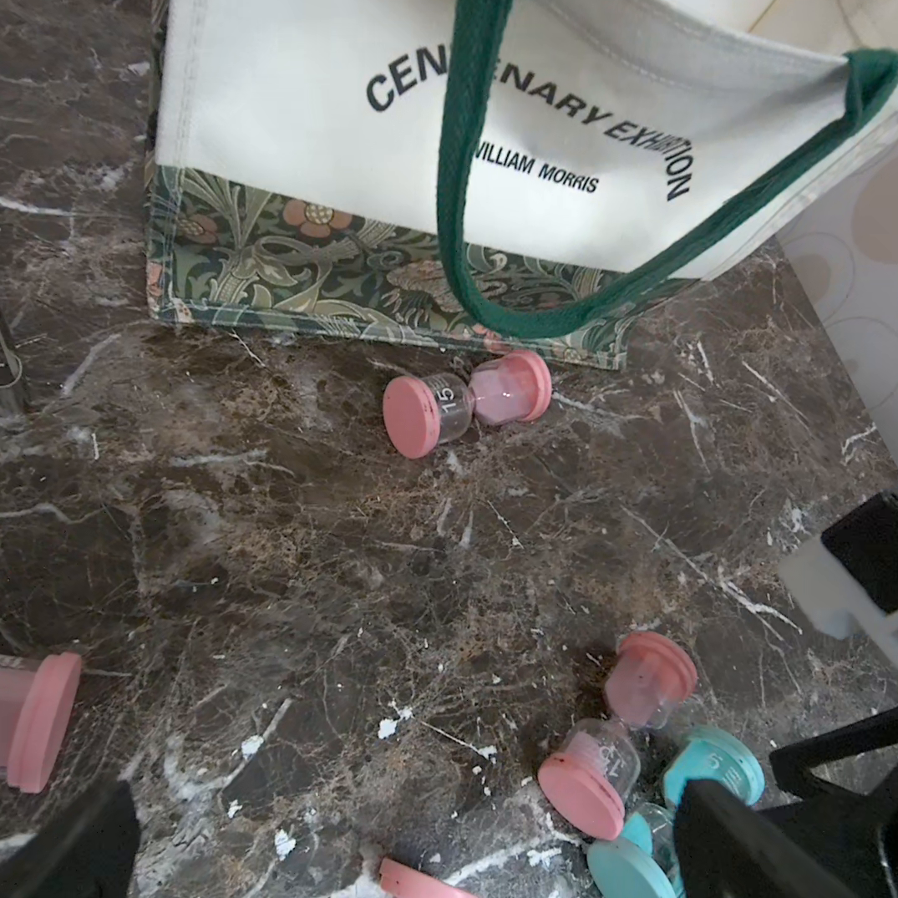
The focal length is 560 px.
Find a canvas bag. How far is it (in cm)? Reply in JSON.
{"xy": [636, 121], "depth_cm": 23.2}
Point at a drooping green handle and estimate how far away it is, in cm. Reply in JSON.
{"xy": [865, 79], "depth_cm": 21.2}
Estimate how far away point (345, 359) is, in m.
0.337
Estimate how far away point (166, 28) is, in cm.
18.9
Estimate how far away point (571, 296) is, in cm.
35.3
